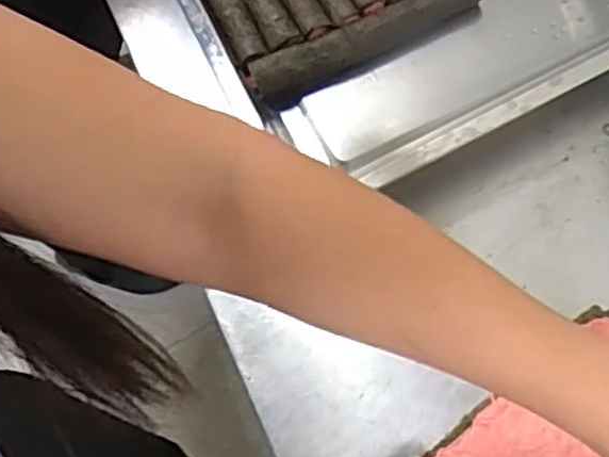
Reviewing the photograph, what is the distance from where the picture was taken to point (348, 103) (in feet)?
1.810

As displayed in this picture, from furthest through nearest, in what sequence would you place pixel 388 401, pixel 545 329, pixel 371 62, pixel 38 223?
pixel 371 62
pixel 388 401
pixel 545 329
pixel 38 223

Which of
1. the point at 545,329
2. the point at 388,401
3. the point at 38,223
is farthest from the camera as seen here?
the point at 388,401

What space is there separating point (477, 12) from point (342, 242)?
0.359m

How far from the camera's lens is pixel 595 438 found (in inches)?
12.98

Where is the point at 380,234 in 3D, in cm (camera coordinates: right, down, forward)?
(3.3, 0.2, 30.1)

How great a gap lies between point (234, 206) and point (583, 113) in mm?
332

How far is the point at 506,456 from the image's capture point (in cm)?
43.2

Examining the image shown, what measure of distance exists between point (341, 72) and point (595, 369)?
0.321 metres

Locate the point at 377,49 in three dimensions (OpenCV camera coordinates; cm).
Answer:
(5.8, -14.4, 55.5)

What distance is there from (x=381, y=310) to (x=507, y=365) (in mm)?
66

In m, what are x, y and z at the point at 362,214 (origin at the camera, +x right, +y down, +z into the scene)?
(0.025, -0.006, 0.302)

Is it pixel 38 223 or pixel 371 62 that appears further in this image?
pixel 371 62

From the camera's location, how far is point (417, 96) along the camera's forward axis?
1.782 feet

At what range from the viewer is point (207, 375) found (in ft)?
4.180

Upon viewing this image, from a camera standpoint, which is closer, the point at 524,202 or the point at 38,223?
the point at 38,223

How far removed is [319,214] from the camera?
29.6 centimetres

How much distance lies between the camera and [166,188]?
0.270m

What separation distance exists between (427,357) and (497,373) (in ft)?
0.107

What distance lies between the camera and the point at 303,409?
1.559ft

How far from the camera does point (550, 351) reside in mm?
319

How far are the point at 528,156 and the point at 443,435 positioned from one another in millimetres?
205

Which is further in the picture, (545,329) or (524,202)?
(524,202)
